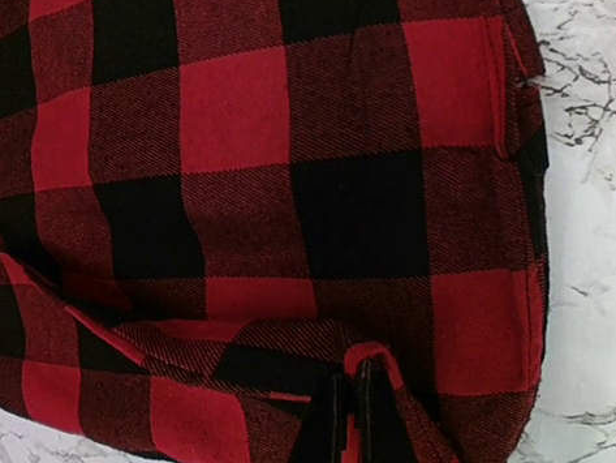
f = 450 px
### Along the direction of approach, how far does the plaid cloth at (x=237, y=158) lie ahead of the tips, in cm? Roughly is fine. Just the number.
7

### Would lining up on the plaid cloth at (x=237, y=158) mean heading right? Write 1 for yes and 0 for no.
0

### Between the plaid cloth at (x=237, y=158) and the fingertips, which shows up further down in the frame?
the fingertips

